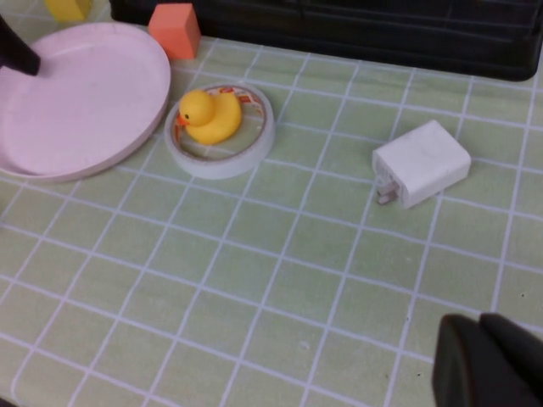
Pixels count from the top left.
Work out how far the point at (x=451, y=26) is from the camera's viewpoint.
~41.1 centimetres
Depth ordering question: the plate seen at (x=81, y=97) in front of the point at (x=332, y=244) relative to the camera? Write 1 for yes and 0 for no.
0
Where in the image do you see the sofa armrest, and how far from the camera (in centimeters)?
not in view
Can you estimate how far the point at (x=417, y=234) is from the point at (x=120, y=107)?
~28.0 centimetres
